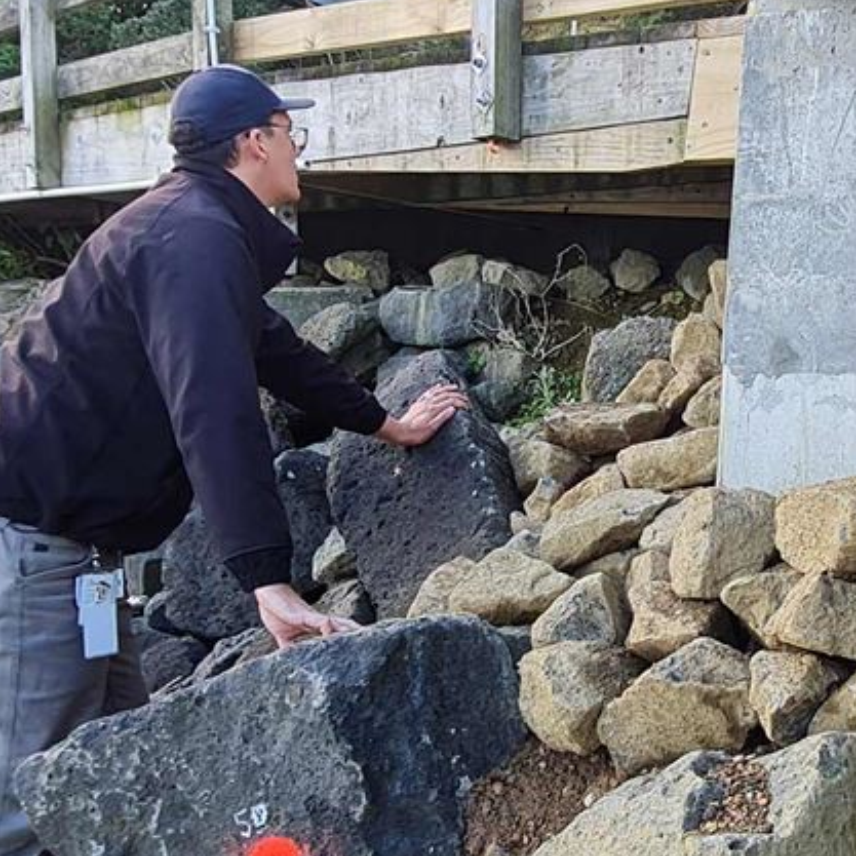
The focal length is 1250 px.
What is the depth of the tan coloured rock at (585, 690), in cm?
239.6
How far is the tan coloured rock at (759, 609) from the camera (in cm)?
235.2
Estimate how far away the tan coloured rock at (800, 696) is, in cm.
217.5
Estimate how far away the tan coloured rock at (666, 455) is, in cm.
302.5
